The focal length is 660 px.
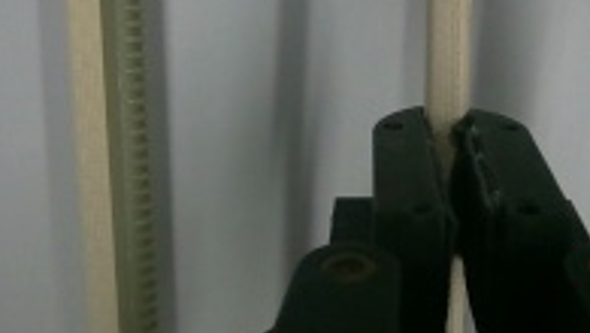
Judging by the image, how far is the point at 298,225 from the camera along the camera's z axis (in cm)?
13.3

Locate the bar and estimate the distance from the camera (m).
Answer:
(104, 65), 0.100 m

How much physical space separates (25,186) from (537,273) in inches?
3.50

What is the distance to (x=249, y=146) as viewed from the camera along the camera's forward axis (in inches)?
5.03

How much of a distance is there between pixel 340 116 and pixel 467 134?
50 mm

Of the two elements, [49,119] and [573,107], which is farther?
[573,107]

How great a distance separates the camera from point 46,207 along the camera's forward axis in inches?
4.79

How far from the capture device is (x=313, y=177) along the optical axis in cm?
13.2

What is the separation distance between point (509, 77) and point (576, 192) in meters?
0.033

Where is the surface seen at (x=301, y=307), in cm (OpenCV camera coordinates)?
(0.1, 1.3, 6.2)

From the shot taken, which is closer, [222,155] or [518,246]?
[518,246]

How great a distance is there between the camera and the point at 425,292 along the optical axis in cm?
7.0

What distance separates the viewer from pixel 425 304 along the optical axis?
0.071 meters

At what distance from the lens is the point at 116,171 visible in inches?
4.15

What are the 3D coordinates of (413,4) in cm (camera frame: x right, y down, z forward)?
(2.4, -3.3, 12.9)

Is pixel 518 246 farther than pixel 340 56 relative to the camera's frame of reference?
No

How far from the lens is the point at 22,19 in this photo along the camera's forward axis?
116 mm

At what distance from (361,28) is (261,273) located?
0.052 m
